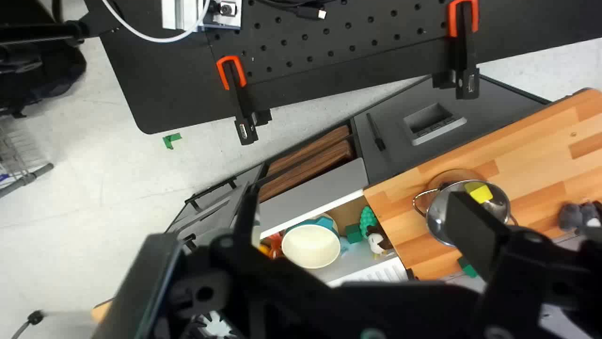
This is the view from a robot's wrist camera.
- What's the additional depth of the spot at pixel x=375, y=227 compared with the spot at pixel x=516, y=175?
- ~12.9 cm.
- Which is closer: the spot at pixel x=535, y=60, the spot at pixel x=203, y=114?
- The spot at pixel x=203, y=114.
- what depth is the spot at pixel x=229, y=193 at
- ~109.4 cm.
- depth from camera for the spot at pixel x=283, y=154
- ~124.4 cm.
